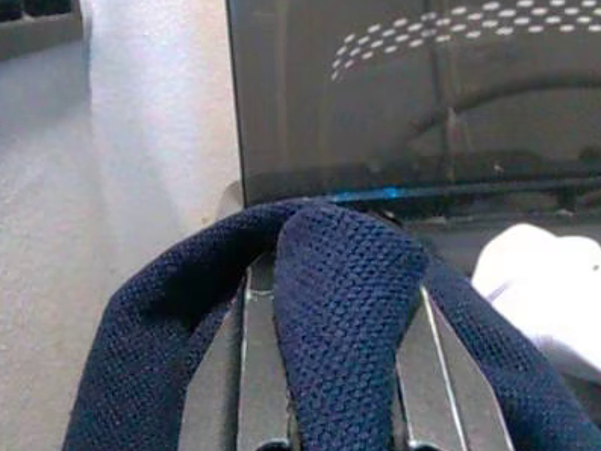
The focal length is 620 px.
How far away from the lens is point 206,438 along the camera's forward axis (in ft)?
0.22

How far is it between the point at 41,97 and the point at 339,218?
49.4cm

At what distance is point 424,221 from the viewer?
51.6 centimetres

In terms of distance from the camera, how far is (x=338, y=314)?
0.248 feet

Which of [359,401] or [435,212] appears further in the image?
[435,212]

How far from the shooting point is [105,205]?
677 mm

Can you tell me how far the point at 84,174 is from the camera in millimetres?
613

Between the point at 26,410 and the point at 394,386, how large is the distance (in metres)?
0.46

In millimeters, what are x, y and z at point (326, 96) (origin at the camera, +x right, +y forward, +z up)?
(21, 492, 105)

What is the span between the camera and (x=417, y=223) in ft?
1.69

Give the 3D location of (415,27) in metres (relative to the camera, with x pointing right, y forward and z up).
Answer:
(0.089, 0.473, 0.153)

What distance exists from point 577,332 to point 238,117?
28.3 centimetres

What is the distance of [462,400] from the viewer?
7.3 centimetres

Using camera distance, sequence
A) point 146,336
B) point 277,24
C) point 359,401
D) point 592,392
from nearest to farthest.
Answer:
point 359,401, point 146,336, point 592,392, point 277,24

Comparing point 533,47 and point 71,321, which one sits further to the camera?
point 71,321

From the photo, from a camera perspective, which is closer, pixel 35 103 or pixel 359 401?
pixel 359 401

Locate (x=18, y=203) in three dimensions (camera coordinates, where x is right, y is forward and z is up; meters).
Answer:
(-0.219, 0.458, 0.017)

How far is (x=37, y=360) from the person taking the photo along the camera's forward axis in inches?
18.82

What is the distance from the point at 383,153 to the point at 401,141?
1.8 centimetres

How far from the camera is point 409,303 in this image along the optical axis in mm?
83

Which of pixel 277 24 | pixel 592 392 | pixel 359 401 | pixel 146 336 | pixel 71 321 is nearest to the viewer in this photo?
pixel 359 401

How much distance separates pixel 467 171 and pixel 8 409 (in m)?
0.40
